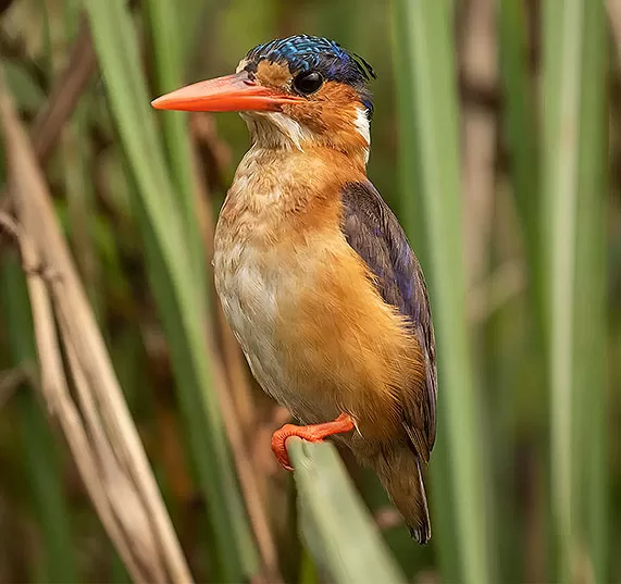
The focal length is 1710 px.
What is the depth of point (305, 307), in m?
0.334
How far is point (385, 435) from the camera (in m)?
0.351
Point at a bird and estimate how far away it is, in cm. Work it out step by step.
Location: (325, 265)
Edge pixels: (264, 44), (417, 539)
Span in pixels = √((417 − 264)² + (539 − 44)²) = 518 px
Physical span ≈ 10.2 cm
Distance = focal length × physical span ÷ span in pixels = 1710 × 10.2 ÷ 518 = 33.7 cm
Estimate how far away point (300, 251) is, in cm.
33.2
